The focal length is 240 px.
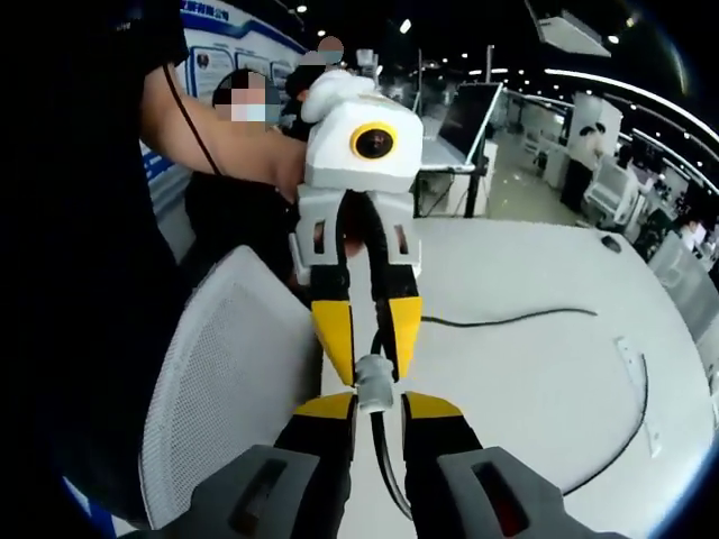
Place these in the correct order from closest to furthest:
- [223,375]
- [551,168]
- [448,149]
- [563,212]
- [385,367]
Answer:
[385,367]
[223,375]
[448,149]
[563,212]
[551,168]

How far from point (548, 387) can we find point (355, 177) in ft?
1.27

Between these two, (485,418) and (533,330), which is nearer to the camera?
(485,418)

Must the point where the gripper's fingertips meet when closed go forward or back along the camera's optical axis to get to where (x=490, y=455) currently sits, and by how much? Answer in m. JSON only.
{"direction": "back", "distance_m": 0.077}

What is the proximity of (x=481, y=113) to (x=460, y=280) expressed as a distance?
411 mm

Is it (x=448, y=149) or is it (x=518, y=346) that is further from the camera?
(x=448, y=149)

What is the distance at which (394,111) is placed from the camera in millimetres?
111

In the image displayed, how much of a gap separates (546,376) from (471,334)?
0.502 ft

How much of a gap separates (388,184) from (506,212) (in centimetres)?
250.8

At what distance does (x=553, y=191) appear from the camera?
2.69 m

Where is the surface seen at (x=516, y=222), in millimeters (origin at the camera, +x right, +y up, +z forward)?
(434, 168, 600)

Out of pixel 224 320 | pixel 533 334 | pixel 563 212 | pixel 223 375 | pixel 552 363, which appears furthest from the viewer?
pixel 563 212

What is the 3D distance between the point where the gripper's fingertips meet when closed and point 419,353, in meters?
0.23

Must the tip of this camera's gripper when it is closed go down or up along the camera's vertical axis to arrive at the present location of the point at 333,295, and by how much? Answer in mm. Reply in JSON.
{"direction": "up", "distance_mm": 53}

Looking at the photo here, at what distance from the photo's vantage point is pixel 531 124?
122.89 inches

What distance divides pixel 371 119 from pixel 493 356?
350mm

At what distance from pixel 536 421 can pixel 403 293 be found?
30.1cm

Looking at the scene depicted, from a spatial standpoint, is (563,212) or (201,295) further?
(563,212)

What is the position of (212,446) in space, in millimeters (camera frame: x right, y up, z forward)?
(-174, -185, 170)

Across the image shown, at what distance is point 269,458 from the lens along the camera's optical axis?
1.91 inches

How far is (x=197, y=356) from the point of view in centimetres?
21.0

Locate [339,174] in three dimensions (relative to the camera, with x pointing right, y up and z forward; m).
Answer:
(-0.020, 0.067, 0.142)

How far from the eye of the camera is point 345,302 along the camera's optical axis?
0.423 feet

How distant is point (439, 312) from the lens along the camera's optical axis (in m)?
0.39

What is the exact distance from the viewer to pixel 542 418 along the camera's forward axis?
0.23 meters

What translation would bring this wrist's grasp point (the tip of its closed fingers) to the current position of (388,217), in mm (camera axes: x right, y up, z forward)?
(8, 104, 35)

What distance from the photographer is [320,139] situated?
11.9 centimetres
